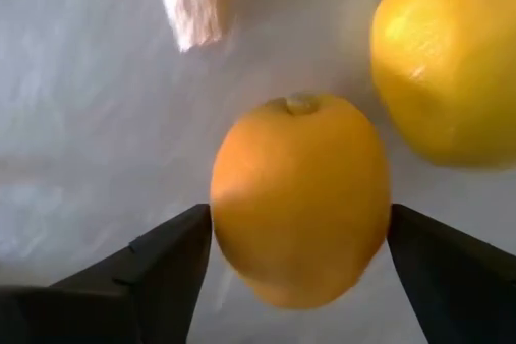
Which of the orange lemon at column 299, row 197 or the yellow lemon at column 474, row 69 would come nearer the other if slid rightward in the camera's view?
the orange lemon
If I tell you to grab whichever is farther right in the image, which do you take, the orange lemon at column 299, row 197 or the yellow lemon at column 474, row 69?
the yellow lemon
